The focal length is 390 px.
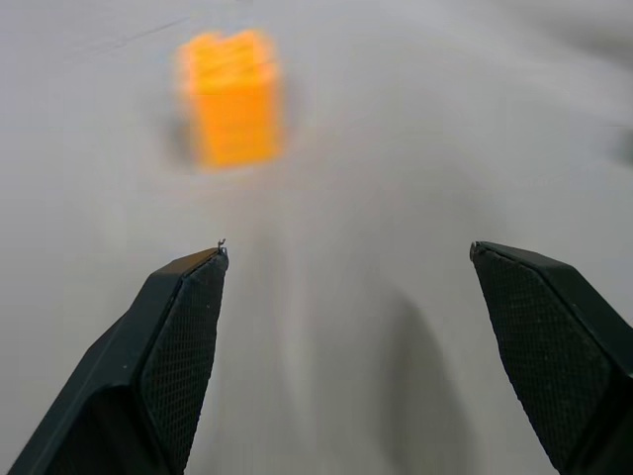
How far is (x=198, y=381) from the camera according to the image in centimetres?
7.6

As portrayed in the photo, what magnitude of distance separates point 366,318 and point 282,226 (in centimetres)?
4.9

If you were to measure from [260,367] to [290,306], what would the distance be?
2.3cm

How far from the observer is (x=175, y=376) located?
66mm

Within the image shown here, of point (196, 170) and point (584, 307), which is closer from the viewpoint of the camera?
point (584, 307)

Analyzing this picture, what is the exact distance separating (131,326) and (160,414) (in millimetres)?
15

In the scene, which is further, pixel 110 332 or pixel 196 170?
pixel 196 170

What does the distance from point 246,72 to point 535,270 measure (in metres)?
0.118

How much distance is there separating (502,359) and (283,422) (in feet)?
0.190

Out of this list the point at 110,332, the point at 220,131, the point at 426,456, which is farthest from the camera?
the point at 220,131

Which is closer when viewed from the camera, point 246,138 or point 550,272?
point 550,272

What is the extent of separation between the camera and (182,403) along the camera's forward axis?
69 mm

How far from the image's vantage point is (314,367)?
0.116 metres

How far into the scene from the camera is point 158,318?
0.064 meters

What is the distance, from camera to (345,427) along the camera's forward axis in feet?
0.343

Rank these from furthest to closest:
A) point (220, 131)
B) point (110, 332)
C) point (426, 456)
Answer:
point (220, 131) → point (426, 456) → point (110, 332)

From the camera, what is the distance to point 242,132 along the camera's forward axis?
15.6cm

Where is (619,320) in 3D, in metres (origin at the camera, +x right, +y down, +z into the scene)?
(0.049, 0.013, 0.063)

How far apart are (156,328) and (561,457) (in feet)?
0.235

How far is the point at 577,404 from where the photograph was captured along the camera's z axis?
2.45 inches

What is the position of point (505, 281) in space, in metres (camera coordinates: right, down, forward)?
(0.041, 0.009, 0.085)

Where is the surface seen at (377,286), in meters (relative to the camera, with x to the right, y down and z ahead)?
(0.021, 0.016, 0.134)

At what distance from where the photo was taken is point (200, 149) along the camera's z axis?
177 millimetres
